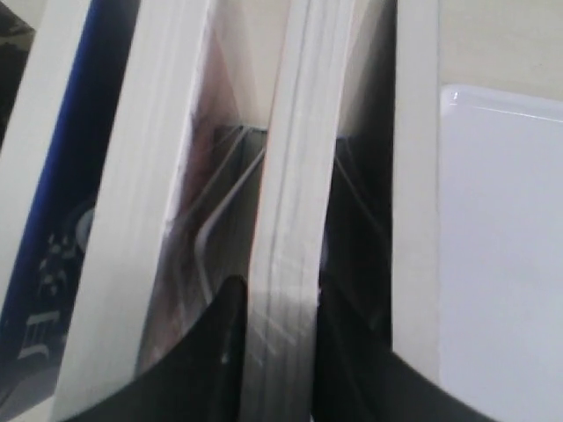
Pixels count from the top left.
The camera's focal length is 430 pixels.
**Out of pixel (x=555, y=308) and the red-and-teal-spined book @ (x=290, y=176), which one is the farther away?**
pixel (x=555, y=308)

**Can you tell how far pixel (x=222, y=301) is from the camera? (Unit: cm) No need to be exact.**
10 centimeters

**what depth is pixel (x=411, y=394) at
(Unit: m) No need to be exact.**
0.07 meters

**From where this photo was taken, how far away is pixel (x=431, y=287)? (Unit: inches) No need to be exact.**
4 inches

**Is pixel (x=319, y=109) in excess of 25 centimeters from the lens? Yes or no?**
no

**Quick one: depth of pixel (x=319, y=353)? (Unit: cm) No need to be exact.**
8 centimeters

